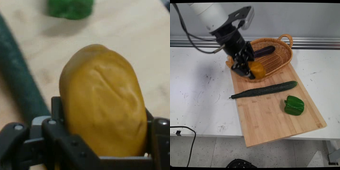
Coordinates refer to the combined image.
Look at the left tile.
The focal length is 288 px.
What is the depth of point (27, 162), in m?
0.127
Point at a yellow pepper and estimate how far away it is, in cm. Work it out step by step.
Position in the image: (104, 100)
Edge pixels: (64, 109), (142, 95)
Size in the image = √((142 - 64)² + (109 - 95)²) = 79 px
Real size ≈ 4.0 cm
Depth = focal length · real size / size in the image = 288 · 4.0 / 79 = 14.6 cm
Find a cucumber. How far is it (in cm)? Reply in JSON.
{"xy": [6, 60], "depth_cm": 38.2}
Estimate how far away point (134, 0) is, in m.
0.434
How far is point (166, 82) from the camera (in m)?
0.400
